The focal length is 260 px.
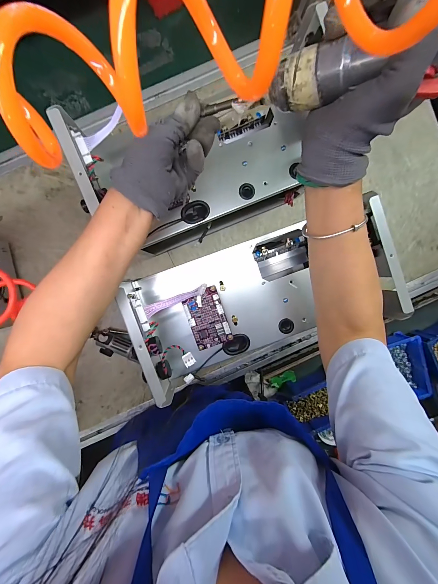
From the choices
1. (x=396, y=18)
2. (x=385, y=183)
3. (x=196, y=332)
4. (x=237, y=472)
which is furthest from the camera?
(x=385, y=183)

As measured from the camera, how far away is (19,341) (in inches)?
10.16

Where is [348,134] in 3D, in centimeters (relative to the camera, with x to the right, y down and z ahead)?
(10.2, -12.4, 20.6)

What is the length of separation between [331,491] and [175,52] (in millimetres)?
810

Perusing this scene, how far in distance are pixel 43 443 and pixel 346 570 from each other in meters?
0.226

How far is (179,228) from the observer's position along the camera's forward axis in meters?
0.440

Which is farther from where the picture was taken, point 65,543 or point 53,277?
point 53,277

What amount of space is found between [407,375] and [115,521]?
0.669 meters

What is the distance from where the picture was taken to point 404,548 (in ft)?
0.539

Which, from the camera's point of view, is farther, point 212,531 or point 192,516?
point 192,516

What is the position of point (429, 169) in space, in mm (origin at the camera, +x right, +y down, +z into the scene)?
(496, -289, 616)

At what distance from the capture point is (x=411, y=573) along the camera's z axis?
15.6 cm

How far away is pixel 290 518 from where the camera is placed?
0.593ft

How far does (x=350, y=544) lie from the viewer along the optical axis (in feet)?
0.573

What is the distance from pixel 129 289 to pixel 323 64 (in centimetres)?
35.8

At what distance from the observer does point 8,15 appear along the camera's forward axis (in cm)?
10.2

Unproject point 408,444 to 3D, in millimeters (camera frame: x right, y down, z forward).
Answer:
(149, 120, 206)

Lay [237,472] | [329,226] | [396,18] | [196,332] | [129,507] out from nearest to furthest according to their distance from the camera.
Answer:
1. [396,18]
2. [129,507]
3. [237,472]
4. [329,226]
5. [196,332]

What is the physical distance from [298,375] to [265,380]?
80mm

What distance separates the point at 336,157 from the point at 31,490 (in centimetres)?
34.7

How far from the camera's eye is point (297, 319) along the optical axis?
451mm

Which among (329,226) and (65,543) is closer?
(65,543)

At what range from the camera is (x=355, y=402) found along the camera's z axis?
0.811 feet
